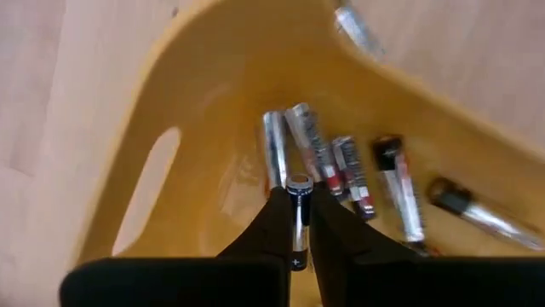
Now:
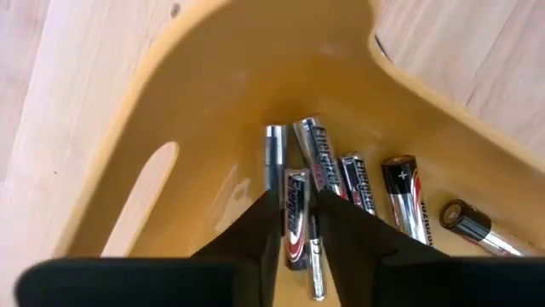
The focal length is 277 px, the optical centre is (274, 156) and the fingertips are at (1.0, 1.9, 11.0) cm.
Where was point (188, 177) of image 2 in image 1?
[192, 165]
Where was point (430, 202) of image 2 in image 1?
[417, 179]
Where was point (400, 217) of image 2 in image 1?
[389, 192]
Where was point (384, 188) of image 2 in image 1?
[375, 166]
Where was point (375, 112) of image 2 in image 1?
[360, 97]
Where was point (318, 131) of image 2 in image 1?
[307, 117]
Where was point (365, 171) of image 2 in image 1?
[356, 151]
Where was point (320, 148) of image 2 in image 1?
[309, 133]
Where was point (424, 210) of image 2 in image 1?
[412, 185]
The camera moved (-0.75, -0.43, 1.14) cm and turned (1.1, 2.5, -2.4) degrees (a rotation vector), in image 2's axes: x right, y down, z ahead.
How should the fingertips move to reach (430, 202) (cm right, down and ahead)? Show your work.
Same point in image 1: (417, 179)
Lens distortion: small
Corrected for the turn = (417, 179) rotated by (-1.1, -2.5, 2.4) degrees = (401, 189)
Parallax in x = 401 - 430 = -29 px
Pixels from centre = 401 - 274 = 127 px
Depth = (focal length * move right - pixels from centre * move ahead) / parallax = (277 * (-0.75) - 127 * 1.14) / (-29) = (-207.75 - 144.78) / (-29) = -352.53 / (-29) = 12.2 cm
Right of the camera = (x - centre x) * depth / focal length = (430 - 274) * 12.2 / 277 = 6.9 cm
Down from the camera = (y - centre y) * depth / focal length = (202 - 156) * 12.2 / 277 = 2.0 cm
From the fingertips = (right, down, depth) - fingertips = (6.9, 2.0, 12.2) - (1.0, 1.9, 11.0) = (5.9, 0.1, 1.2) cm
Between the fingers? no
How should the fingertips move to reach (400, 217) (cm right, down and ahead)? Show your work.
Same point in image 1: (389, 192)
Lens distortion: small
Corrected for the turn = (389, 192) rotated by (-1.1, -2.5, 2.4) degrees = (374, 201)
Parallax in x = 374 - 400 = -26 px
Pixels from centre = 374 - 274 = 100 px
Depth = (focal length * move right - pixels from centre * move ahead) / parallax = (277 * (-0.75) - 100 * 1.14) / (-26) = (-207.75 - 114) / (-26) = -321.75 / (-26) = 12.4 cm
Right of the camera = (x - centre x) * depth / focal length = (400 - 274) * 12.4 / 277 = 5.6 cm
Down from the camera = (y - centre y) * depth / focal length = (217 - 156) * 12.4 / 277 = 2.7 cm
From the fingertips = (right, down, depth) - fingertips = (5.6, 2.7, 12.4) - (1.0, 1.9, 11.0) = (4.6, 0.8, 1.4) cm
Between the fingers? maybe
